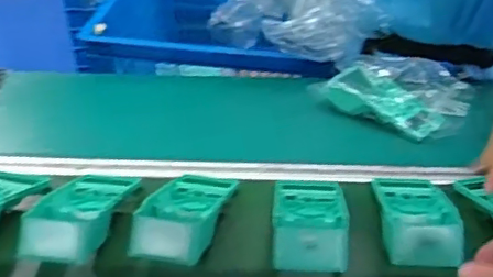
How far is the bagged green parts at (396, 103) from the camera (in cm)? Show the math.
Edges: (341, 69), (465, 118)
True size: about 21.5 cm
Size in the image = sqrt((465 - 341)^2 + (118 - 69)^2) = 133 px
Focal length: about 640 px
Distance from the camera = focal length * true size / size in the image = 640 * 21.5 / 133 = 103.5 cm
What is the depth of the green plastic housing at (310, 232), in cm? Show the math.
Edges: (310, 182), (310, 272)
True size: about 11.0 cm
Size in the image = 272 - 182 = 90 px
Distance from the camera = focal length * true size / size in the image = 640 * 11.0 / 90 = 78.2 cm
